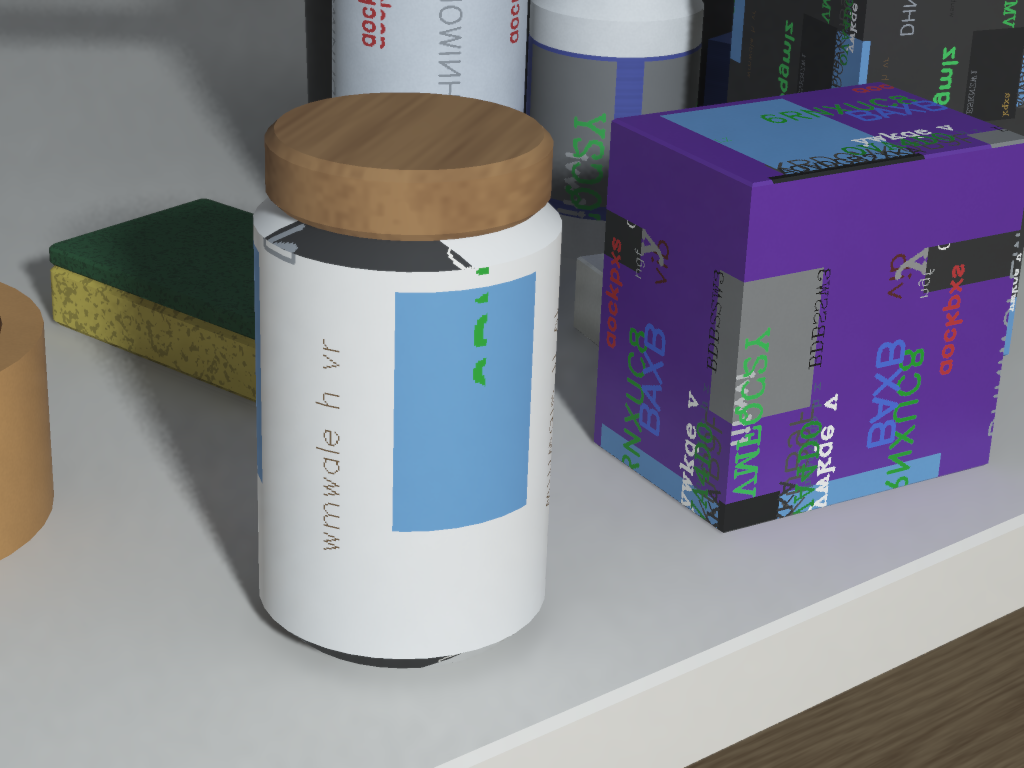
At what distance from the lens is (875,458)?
0.548 metres

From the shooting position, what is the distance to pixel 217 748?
434 mm

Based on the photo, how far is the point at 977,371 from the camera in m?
0.557

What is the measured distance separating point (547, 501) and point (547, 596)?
35mm

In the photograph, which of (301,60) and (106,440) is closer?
(106,440)

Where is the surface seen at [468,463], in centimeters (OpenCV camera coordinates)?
(-0.9, 1.7, 44.2)

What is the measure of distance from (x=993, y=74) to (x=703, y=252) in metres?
0.139

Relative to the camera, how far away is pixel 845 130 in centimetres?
53.6

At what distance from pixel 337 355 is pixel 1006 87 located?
0.263 meters

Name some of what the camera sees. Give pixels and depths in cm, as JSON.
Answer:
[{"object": "jar", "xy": [405, 374], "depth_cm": 43.0}]

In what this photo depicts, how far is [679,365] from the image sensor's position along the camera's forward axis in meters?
0.533

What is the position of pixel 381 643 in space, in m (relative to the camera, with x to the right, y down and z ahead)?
(-0.028, 0.057, 0.456)

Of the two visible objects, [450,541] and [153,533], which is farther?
[153,533]

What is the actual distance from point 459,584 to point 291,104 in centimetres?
45.8

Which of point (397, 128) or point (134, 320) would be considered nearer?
point (397, 128)

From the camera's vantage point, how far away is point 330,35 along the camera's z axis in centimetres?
77.7

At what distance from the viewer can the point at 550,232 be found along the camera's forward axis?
44.3cm

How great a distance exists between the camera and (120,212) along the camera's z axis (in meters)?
0.741
